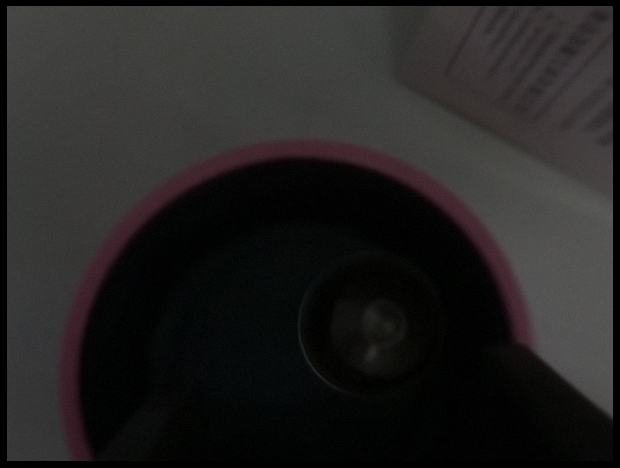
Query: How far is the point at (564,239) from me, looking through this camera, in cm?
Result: 20.0
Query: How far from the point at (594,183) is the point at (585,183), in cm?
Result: 0.3
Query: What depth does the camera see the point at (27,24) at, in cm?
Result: 20.1
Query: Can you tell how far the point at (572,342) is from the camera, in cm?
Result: 19.6
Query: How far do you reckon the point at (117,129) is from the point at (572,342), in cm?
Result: 12.1
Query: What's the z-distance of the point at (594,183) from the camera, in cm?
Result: 19.4
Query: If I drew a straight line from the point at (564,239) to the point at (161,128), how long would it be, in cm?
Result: 10.2
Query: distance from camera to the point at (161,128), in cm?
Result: 20.0
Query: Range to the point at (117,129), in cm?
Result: 19.9
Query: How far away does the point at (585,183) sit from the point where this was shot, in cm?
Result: 19.7
